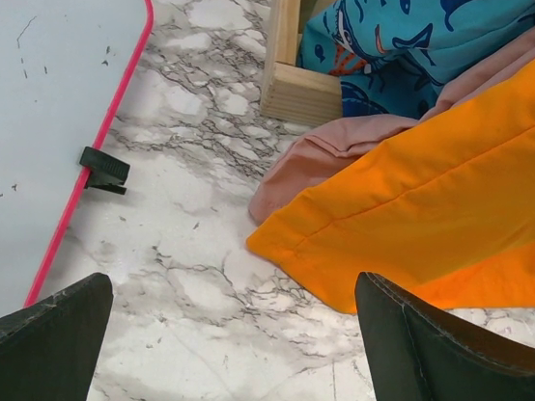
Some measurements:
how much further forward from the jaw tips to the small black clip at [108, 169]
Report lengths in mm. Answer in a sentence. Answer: In the pointing direction, the distance still to close between the jaws and the small black clip at [108, 169] is 127 mm.
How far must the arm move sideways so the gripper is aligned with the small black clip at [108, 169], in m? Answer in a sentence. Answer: Relative to the jaws, the side-to-side position of the small black clip at [108, 169] is 0.089 m left.
